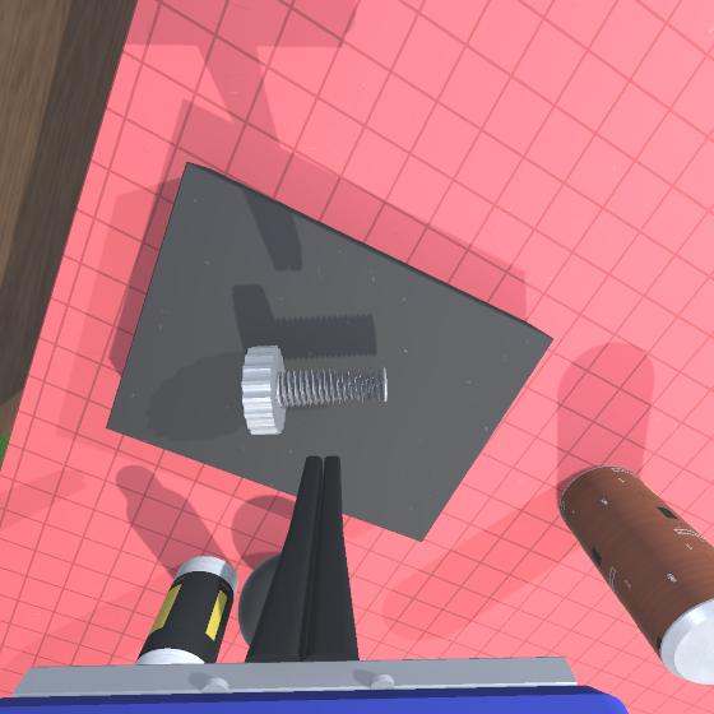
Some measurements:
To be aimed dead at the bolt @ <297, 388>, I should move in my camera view up.
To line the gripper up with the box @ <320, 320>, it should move 0.5 cm to the left and 4.0 cm up.
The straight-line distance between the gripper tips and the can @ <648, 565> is 21.4 cm.
